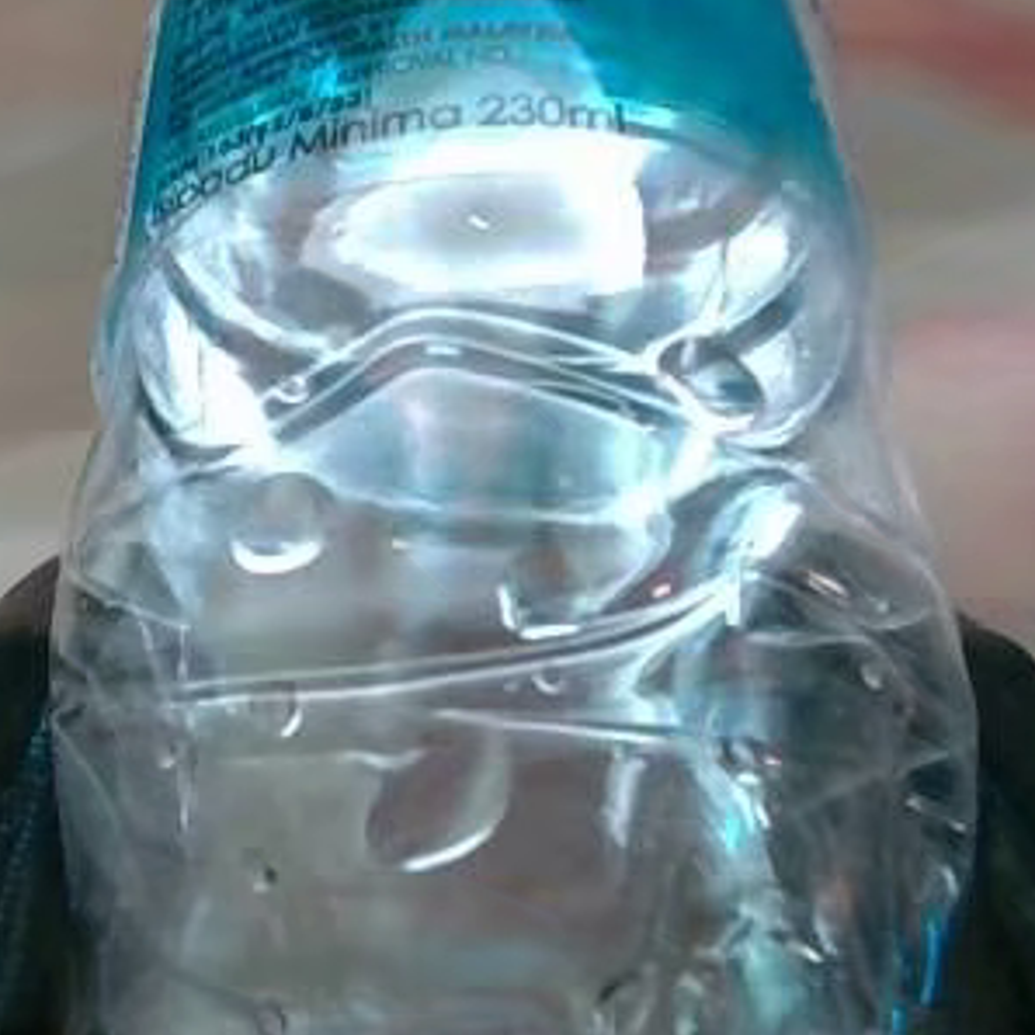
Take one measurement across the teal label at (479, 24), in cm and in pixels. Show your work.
Real size ~ 4.2 cm
Edges: (156, 46), (790, 4)
Size in the image = sqrt((790 - 156)**2 + (46 - 4)**2) = 635 px
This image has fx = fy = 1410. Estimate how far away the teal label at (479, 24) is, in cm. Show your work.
Depth = focal length * real size / size in the image = 1410 * 4.2 / 635 = 9.3 cm
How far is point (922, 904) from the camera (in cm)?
6.7
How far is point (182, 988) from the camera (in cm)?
6.8
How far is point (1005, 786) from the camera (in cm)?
6.9
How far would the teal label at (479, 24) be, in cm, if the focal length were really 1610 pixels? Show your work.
Depth = focal length * real size / size in the image = 1610 * 4.2 / 635 = 10.6 cm
